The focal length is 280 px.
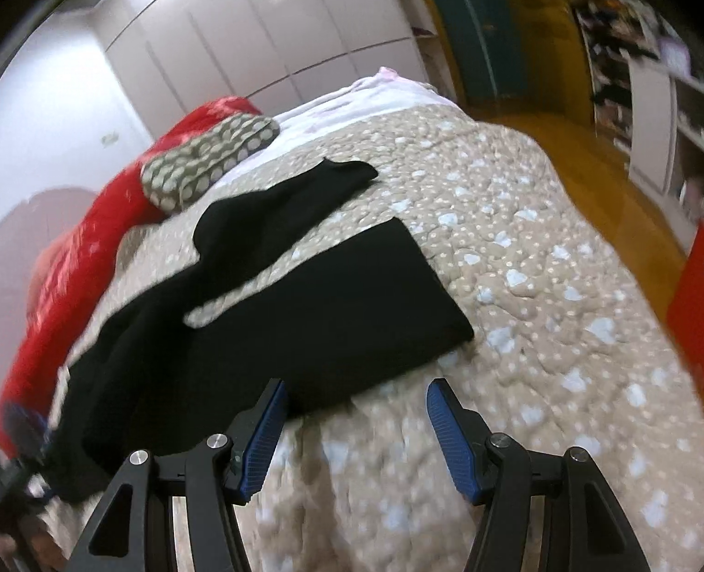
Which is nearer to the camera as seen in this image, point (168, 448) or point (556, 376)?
point (556, 376)

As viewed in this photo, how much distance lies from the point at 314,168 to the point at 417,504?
13.18 inches

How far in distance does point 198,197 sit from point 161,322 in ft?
1.776

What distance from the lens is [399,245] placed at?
0.516 ft

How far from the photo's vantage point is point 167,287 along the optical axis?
213mm

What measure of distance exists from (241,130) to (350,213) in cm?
69.1

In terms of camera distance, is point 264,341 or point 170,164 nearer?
point 264,341

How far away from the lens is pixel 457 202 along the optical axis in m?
0.198

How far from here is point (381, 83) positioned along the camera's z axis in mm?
892

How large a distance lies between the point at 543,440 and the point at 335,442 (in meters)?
0.090

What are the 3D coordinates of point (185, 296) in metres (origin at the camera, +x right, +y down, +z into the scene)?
(-0.146, 0.007, 0.220)

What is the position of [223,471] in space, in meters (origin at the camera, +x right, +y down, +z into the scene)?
(-0.036, 0.051, 0.061)

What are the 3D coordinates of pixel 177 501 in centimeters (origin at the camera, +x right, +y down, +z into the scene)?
(-10.9, 12.8, 11.1)

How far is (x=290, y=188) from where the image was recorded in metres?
0.304

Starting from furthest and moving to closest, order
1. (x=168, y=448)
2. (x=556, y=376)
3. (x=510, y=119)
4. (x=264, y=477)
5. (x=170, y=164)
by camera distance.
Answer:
(x=510, y=119)
(x=170, y=164)
(x=168, y=448)
(x=556, y=376)
(x=264, y=477)

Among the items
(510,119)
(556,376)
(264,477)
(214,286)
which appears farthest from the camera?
(510,119)

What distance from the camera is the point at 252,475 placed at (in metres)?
0.064

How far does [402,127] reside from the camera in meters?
0.339

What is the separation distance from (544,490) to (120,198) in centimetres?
89.8

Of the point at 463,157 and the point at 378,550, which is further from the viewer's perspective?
the point at 463,157

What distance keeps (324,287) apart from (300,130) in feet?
2.263

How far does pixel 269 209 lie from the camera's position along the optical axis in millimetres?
281

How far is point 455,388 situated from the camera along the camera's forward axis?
0.112 m
